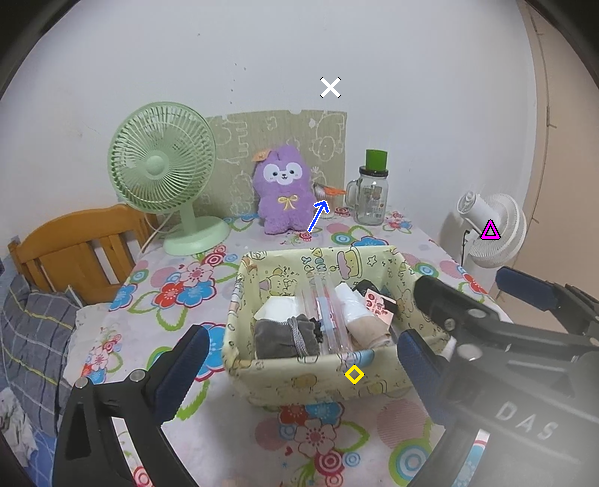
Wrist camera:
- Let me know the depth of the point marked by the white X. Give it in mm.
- About 469 millimetres.
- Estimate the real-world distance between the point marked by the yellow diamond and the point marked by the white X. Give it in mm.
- I get 620 millimetres.
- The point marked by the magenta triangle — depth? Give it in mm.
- The depth is 578 millimetres.
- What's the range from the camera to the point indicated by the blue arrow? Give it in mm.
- Estimated at 563 millimetres.
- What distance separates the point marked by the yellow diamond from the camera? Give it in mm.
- The depth is 167 millimetres.
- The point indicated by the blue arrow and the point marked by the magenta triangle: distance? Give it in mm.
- Somewhere around 579 millimetres.
